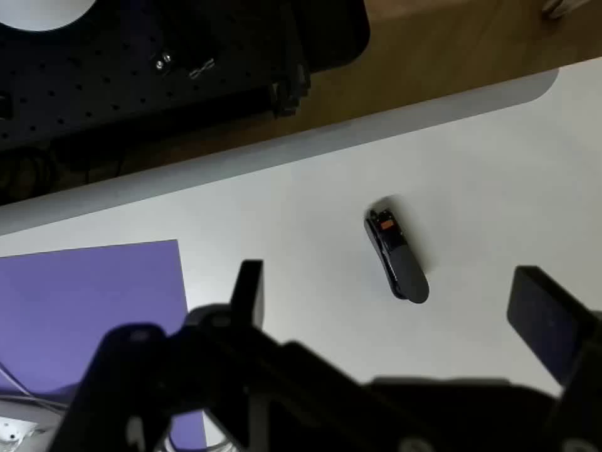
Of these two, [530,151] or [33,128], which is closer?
[33,128]

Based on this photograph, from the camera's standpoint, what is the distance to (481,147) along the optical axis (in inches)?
24.91

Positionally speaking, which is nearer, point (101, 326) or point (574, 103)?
point (101, 326)

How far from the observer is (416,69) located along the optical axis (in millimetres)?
1506

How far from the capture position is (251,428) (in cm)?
9.9

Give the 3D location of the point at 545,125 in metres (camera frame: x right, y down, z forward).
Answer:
(0.342, -0.140, 0.641)

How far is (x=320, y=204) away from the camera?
61.3 centimetres

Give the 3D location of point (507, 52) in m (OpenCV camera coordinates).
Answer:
(0.691, -0.580, 1.538)

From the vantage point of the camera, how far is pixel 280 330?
2.053 feet

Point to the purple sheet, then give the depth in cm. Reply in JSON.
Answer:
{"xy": [81, 302], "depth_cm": 58.8}

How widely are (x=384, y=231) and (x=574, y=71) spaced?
13.93 inches

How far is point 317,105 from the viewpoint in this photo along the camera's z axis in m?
1.47

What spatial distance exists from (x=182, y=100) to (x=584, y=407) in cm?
56.1

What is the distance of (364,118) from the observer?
625 mm

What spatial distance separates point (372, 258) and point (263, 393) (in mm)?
550

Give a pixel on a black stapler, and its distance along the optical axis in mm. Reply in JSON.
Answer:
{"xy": [401, 260], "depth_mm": 586}

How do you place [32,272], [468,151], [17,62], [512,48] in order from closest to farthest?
[17,62] → [32,272] → [468,151] → [512,48]

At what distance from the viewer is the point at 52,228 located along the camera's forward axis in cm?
57.3

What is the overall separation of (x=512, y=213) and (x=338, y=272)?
263mm
